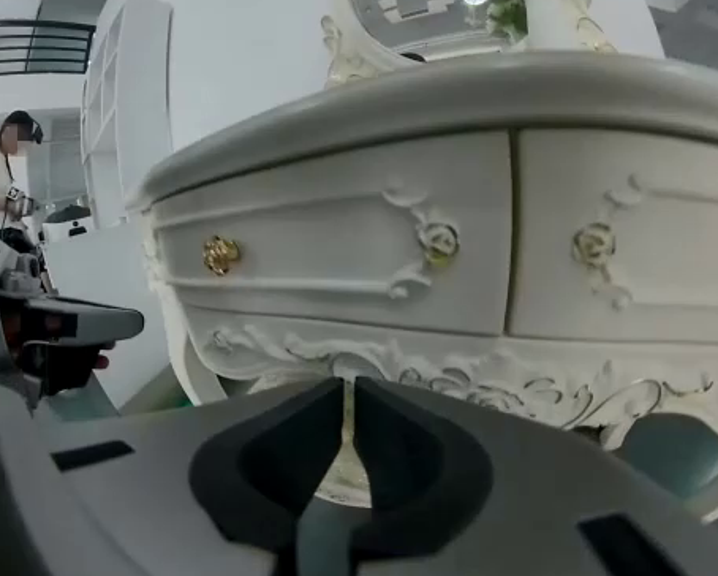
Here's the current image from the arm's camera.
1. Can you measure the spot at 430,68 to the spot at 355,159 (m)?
0.062 m
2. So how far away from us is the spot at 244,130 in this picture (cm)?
12.7 cm
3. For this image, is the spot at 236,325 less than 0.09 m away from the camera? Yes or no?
no
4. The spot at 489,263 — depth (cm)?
12.0 cm
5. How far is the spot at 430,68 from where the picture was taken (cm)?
8.5 cm
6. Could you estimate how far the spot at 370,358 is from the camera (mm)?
168 mm
